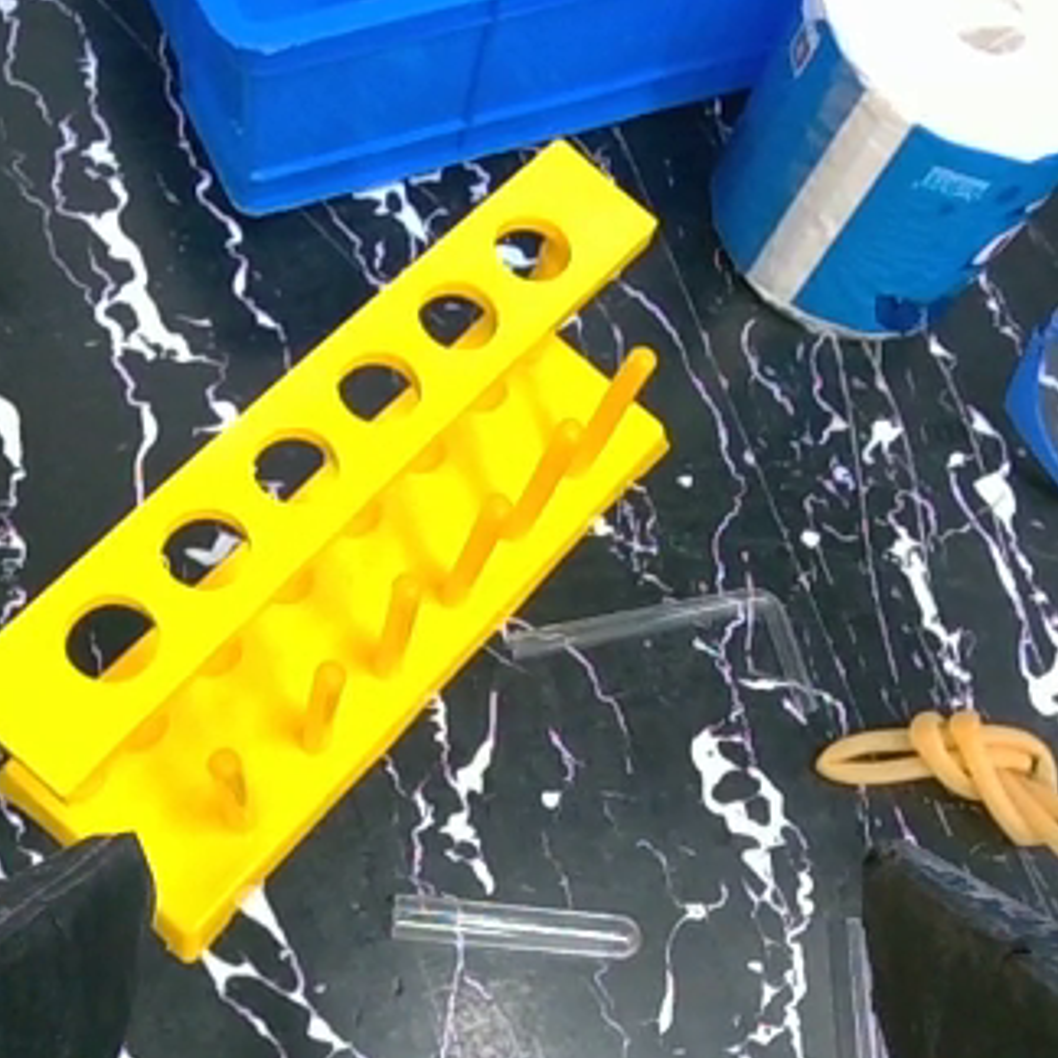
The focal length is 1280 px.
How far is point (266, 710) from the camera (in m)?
0.380
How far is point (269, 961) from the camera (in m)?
0.373
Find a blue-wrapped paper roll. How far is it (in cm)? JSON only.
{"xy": [961, 53], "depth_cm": 38.9}
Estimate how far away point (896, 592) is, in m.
0.451
